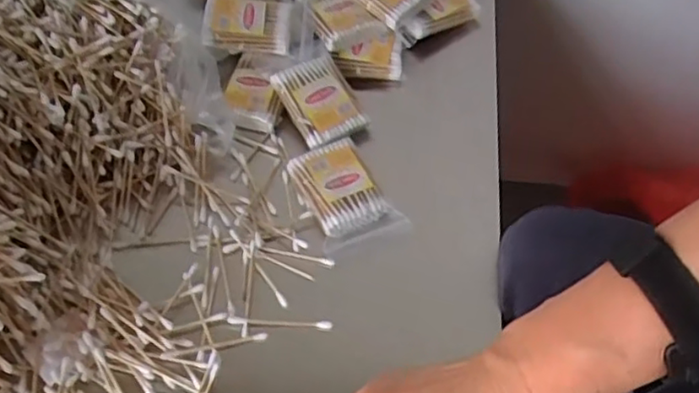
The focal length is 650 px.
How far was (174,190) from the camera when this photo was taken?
515 millimetres

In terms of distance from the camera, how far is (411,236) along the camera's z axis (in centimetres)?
48.6

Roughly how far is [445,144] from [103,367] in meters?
0.313

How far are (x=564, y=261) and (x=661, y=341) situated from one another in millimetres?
139

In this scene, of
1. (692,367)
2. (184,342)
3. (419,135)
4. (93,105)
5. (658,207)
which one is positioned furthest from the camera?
(658,207)

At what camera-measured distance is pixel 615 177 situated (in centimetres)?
98.8

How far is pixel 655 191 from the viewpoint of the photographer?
0.830 meters

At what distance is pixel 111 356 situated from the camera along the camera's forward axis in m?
0.435

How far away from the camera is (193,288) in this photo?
463 millimetres

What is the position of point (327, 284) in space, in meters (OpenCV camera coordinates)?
(-0.016, 0.063, 0.468)

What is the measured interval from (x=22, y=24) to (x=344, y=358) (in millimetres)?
339

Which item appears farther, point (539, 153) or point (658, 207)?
point (539, 153)

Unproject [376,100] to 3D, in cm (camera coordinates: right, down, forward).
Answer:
(2.4, -8.2, 56.3)

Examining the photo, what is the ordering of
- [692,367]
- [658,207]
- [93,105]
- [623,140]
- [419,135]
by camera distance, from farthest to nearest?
[623,140] > [658,207] > [419,135] > [93,105] > [692,367]

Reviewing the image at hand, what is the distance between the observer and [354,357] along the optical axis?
1.471 feet

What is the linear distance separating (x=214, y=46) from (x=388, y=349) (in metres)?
0.287

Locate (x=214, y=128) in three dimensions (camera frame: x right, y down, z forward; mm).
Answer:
(-105, -53, 511)

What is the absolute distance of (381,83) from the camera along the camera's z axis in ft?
1.866

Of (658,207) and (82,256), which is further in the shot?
(658,207)

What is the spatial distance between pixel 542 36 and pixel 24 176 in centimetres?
61.5

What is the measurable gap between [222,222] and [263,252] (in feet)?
0.144

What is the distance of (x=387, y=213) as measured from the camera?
1.613 ft
